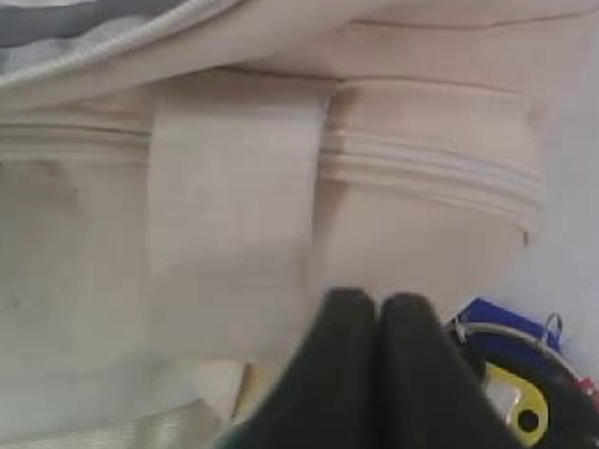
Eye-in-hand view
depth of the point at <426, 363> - 4 in.
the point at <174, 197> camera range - 9 in.
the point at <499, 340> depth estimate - 13 in.
